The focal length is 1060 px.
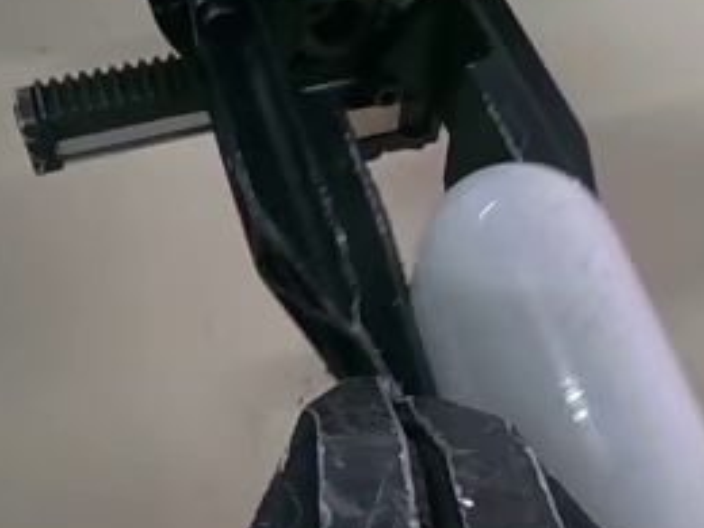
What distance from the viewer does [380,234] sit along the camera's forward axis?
12.6 centimetres

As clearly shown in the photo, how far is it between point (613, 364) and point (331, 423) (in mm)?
32

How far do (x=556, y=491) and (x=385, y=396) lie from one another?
0.064ft

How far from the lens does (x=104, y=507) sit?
0.213 m

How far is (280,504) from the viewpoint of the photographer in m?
0.074

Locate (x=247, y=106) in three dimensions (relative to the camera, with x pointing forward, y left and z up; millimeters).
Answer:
(138, 14, 20)

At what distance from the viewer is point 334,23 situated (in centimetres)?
15.6

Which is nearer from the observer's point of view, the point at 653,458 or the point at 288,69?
the point at 653,458

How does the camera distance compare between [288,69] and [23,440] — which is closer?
[288,69]

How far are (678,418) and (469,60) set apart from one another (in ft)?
0.223

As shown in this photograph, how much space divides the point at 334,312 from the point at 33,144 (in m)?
0.067

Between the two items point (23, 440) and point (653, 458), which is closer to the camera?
point (653, 458)

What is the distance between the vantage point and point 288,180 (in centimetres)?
13.2

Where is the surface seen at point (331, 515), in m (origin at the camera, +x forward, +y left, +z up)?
(0.070, 0.001, -0.017)

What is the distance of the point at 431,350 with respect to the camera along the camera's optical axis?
0.114 metres

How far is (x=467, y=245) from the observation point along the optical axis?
0.111 meters

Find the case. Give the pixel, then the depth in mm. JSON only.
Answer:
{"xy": [586, 375], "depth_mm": 101}

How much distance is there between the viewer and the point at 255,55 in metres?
0.142
